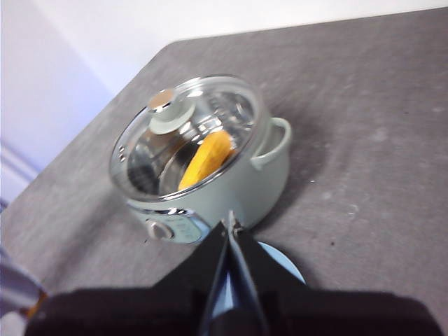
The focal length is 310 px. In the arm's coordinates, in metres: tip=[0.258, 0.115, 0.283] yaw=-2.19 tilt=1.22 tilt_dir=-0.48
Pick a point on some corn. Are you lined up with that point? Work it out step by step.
Corn: at (212, 153)
Where the gripper would land if lowered straight down: below the picture
Gap right in the picture ≈ -0.092 m
Gap up in the picture ≈ 0.277 m
Picture right, in the arm's axes = (cos(yaw), sin(yaw)) = (cos(-2.19), sin(-2.19)) = (-0.580, -0.814)
Picture up, in the arm's axes = (-sin(yaw), cos(yaw)) = (0.814, -0.580)
Move = gap right × picture right + gap up × picture up = -0.092 × (-0.580, -0.814) + 0.277 × (0.814, -0.580) = (0.279, -0.086) m
Target = tip + move = (0.258, 0.115) + (0.279, -0.086) = (0.537, 0.029) m
Distance to move = √(0.279² + (-0.086)²) = 0.292 m
Lined up (within 0.02 m)? 0.292 ≥ 0.02, so no
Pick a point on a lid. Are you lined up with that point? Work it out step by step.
Lid: at (156, 148)
Where the gripper would land if lowered straight down: below the picture
Gap right in the picture ≈ -0.186 m
Gap up in the picture ≈ 0.313 m
Picture right, in the arm's axes = (cos(yaw), sin(yaw)) = (cos(-2.19), sin(-2.19)) = (-0.580, -0.814)
Picture up, in the arm's axes = (-sin(yaw), cos(yaw)) = (0.814, -0.580)
Move = gap right × picture right + gap up × picture up = -0.186 × (-0.580, -0.814) + 0.313 × (0.814, -0.580) = (0.363, -0.030) m
Target = tip + move = (0.258, 0.115) + (0.363, -0.030) = (0.621, 0.085) m
Distance to move = √(0.363² + (-0.030)²) = 0.364 m
Lined up (within 0.02 m)? 0.364 ≥ 0.02, so no
